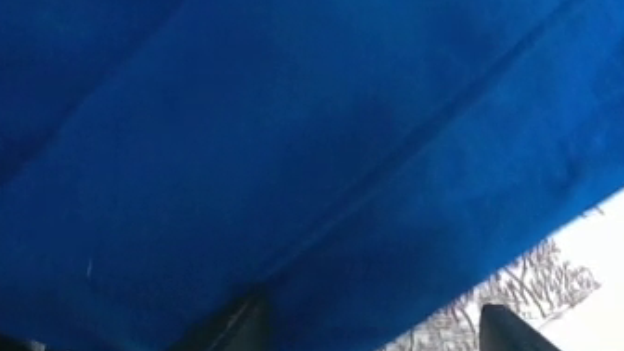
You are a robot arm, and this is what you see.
(1) fingertips—the blue fabric at (158, 47) distance?
Solution: 0.066 m
